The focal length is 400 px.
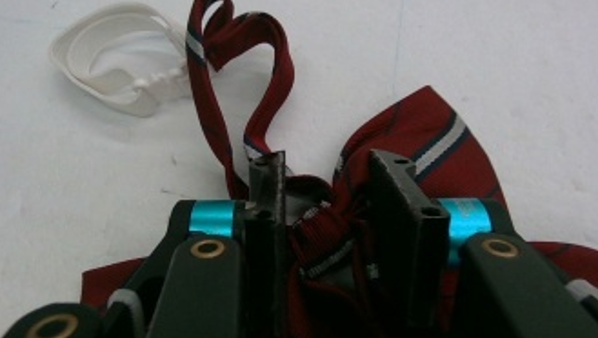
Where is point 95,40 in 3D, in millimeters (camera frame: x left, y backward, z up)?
(76, -145, 48)

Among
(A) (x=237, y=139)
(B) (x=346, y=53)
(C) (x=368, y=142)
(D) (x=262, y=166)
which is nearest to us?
(D) (x=262, y=166)

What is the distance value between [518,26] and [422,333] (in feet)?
0.459

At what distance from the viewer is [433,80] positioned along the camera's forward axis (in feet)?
0.482

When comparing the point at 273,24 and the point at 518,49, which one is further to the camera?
the point at 518,49

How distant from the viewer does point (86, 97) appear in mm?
141

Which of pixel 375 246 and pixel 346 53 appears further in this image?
pixel 346 53

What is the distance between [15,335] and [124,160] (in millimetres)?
85

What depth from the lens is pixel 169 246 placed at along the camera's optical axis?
0.073 meters

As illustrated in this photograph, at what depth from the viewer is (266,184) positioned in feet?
0.274

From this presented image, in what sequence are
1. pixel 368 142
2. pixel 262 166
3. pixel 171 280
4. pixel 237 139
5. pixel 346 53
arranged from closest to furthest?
pixel 171 280 → pixel 262 166 → pixel 368 142 → pixel 237 139 → pixel 346 53

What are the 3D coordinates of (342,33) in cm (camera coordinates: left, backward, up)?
(-1.7, -16.0, 5.5)

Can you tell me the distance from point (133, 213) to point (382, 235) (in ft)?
0.242

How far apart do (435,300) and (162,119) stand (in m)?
0.104

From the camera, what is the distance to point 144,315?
63 mm

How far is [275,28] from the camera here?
0.111 metres

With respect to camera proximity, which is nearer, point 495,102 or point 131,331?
point 131,331

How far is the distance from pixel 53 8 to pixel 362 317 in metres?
0.179

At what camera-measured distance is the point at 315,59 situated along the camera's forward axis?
152mm

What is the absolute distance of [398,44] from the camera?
0.517ft

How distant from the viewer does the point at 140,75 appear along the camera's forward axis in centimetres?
14.6

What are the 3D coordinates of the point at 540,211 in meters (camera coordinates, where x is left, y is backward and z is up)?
(-0.072, -0.119, -0.013)

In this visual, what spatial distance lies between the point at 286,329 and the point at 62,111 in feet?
0.373
